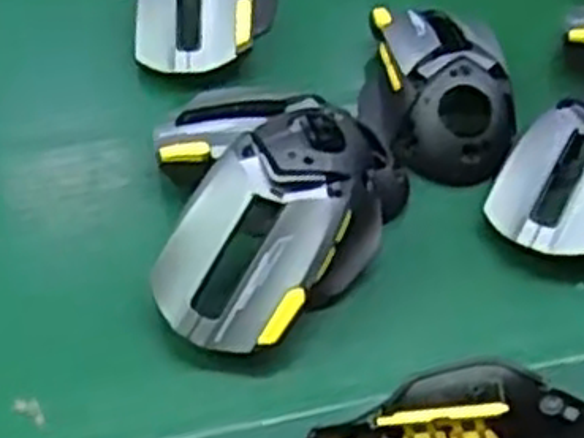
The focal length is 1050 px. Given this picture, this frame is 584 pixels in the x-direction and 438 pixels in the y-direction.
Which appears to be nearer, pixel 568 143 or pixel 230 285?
pixel 230 285

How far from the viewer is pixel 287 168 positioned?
16.84 inches

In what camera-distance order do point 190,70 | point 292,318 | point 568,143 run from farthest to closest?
point 190,70 > point 568,143 > point 292,318

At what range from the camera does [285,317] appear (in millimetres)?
414

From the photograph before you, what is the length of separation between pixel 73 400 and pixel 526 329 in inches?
7.58

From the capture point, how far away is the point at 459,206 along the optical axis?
1.607 feet

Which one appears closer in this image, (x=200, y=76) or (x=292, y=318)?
(x=292, y=318)

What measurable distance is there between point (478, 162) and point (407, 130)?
0.04m

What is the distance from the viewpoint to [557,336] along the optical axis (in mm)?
452

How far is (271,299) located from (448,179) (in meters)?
0.13

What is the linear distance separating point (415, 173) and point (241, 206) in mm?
120

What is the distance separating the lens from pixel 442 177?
19.80 inches

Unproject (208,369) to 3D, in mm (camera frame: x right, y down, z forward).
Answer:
(-34, 61, 422)

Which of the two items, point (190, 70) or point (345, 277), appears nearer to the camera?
point (345, 277)

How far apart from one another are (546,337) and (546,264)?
3.5 cm

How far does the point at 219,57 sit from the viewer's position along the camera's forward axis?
20.89 inches

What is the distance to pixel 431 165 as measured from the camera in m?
0.51

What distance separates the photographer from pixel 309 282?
416 mm

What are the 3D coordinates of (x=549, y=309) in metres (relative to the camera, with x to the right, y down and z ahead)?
(0.112, 0.039, 0.457)

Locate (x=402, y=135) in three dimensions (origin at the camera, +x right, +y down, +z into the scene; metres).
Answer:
(0.054, -0.041, 0.512)

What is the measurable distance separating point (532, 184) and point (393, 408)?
0.15m

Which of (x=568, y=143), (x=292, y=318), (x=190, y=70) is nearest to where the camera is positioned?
(x=292, y=318)

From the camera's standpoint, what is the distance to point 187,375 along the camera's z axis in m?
0.42
